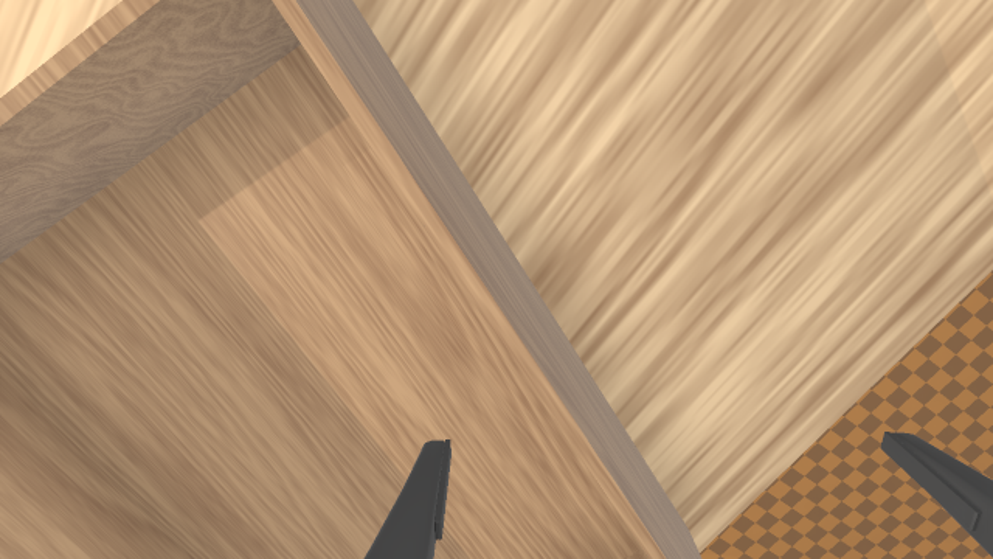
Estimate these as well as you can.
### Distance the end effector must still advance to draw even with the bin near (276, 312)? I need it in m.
roughly 0.122 metres

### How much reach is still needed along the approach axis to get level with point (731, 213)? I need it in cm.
roughly 12.6 centimetres

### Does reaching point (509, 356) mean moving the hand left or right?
left

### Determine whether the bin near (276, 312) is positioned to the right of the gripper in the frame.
no

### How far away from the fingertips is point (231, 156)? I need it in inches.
roughly 7.5 inches

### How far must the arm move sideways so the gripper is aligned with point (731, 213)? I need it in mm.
right 63 millimetres

